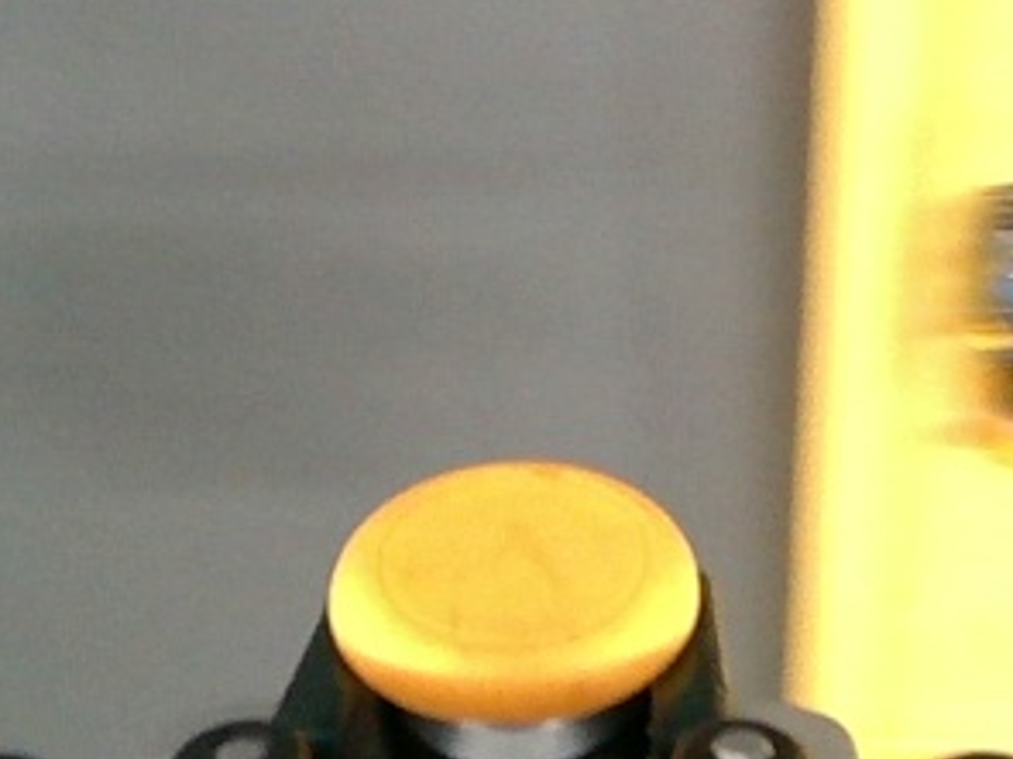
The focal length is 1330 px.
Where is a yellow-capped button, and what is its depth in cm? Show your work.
Location: (516, 592)
Opposite edges: (331, 594), (698, 594)
Span in the image = 698 - 331 = 367 px
Actual span: about 3.8 cm
Distance from the camera = focal length * actual span / span in the image = 1330 * 3.8 / 367 = 13.8 cm
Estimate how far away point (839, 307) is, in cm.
34.5
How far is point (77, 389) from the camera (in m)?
0.40
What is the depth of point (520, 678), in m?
0.12
